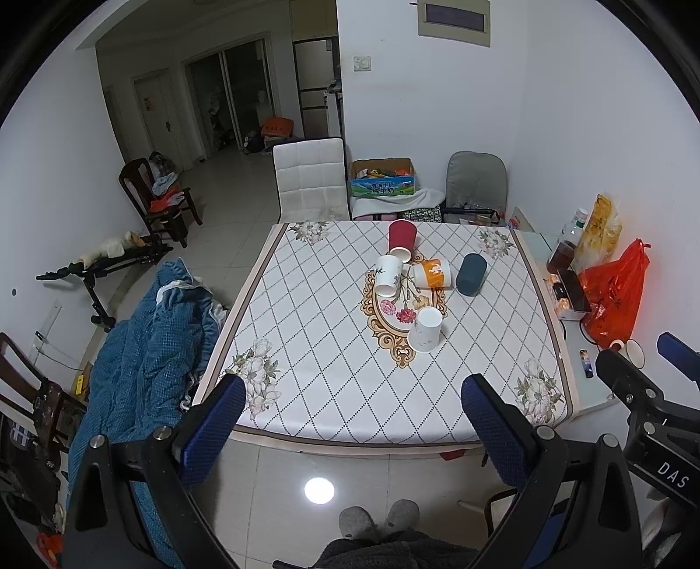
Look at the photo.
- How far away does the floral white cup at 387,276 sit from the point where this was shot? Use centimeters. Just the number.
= 65.1
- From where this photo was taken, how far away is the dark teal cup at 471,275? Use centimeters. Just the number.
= 64.0
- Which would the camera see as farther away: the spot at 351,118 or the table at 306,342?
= spot at 351,118
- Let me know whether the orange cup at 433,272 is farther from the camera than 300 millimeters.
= Yep.
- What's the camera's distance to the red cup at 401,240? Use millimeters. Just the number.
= 731
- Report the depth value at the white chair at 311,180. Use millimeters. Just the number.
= 1384
